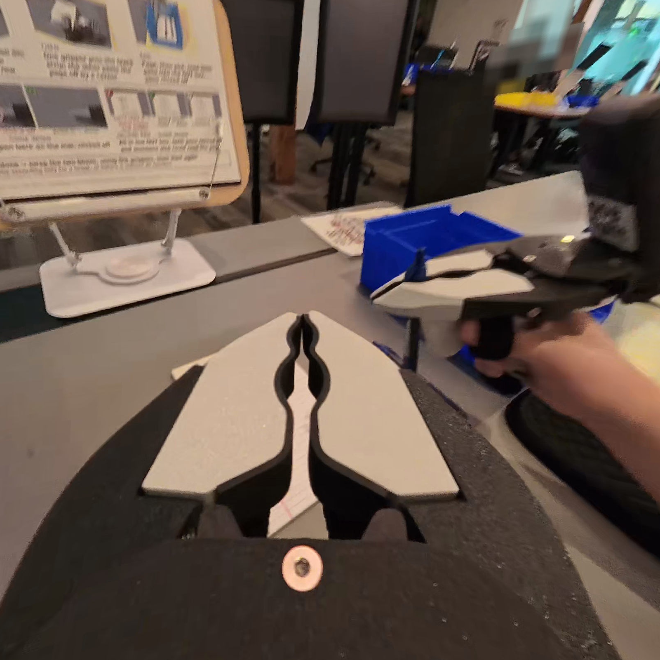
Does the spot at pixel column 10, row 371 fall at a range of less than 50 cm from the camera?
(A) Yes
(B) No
A
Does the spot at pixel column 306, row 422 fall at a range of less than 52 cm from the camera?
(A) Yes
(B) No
A
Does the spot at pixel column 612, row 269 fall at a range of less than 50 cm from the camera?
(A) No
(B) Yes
B
